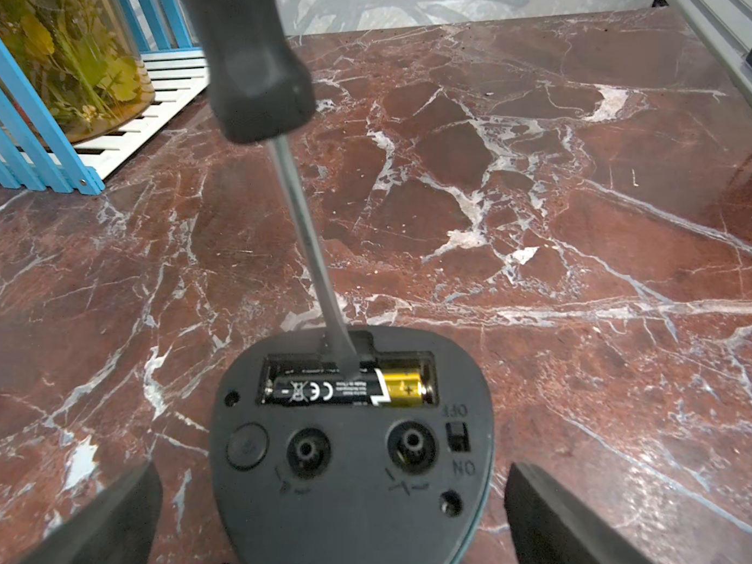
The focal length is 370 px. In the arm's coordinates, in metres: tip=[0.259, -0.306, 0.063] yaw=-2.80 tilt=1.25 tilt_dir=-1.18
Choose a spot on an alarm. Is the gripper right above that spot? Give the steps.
Alarm: pixel (352, 516)
Where the gripper would land: (332, 486)
Offset right in the image ~ 0.005 m
Offset up in the image ~ -0.006 m
Image right, in the arm's axes = (cos(yaw), sin(yaw)) = (cos(-2.80), sin(-2.80)) = (-0.942, -0.335)
Image up, in the arm's axes = (-sin(yaw), cos(yaw)) = (0.335, -0.942)
Move = offset right * image right + offset up * image up = 0.005 * (-0.942, -0.335) + (-0.006) * (0.335, -0.942) = (-0.007, 0.004) m
Goal = tip + move = (0.259, -0.306) + (-0.007, 0.004) = (0.252, -0.302) m
Distance to move = sqrt((-0.007)**2 + 0.004**2) = 0.008 m
Lined up (within 0.02 m)? 0.008 < 0.02, so yes
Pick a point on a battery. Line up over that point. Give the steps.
Battery: pixel (347, 388)
Where the gripper would land: (332, 486)
Offset right in the image ~ 0.005 m
Offset up in the image ~ 0.027 m
Image right, in the arm's axes = (cos(yaw), sin(yaw)) = (cos(-2.80), sin(-2.80)) = (-0.942, -0.335)
Image up, in the arm's axes = (-sin(yaw), cos(yaw)) = (0.335, -0.942)
Move = offset right * image right + offset up * image up = 0.005 * (-0.942, -0.335) + 0.027 * (0.335, -0.942) = (0.004, -0.027) m
Goal = tip + move = (0.259, -0.306) + (0.004, -0.027) = (0.263, -0.333) m
Distance to move = sqrt(0.004**2 + (-0.027)**2) = 0.027 m
Lined up before the move (within 0.02 m)? 0.027 >= 0.02, so no
